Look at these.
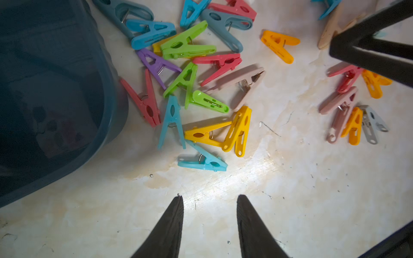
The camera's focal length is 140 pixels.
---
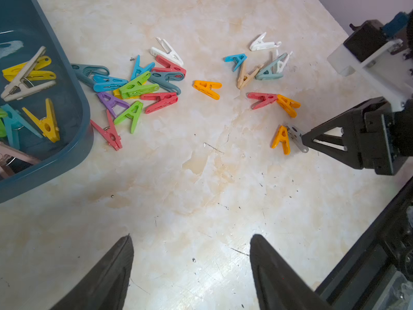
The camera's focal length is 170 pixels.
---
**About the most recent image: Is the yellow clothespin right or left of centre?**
left

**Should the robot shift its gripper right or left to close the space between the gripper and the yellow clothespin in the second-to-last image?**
right

